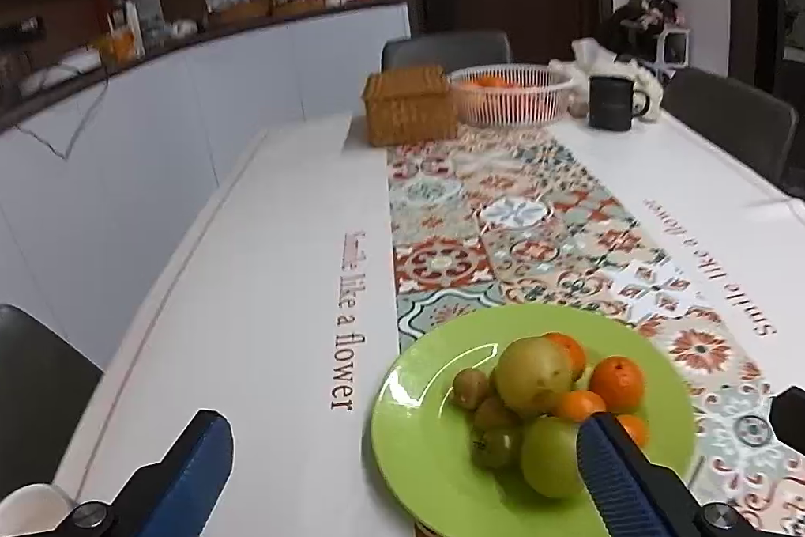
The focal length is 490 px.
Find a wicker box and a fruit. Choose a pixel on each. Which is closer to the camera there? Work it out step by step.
Wicker box: pixel (408, 103), depth: about 79.2 cm
Fruit: pixel (618, 381), depth: about 29.6 cm
Depths: 29.6 < 79.2
Answer: fruit
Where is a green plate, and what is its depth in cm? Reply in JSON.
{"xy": [490, 513], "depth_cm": 25.6}
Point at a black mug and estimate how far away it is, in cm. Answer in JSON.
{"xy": [614, 96], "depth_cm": 77.0}
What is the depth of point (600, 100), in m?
0.785
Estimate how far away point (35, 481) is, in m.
0.315
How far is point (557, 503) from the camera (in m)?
0.259
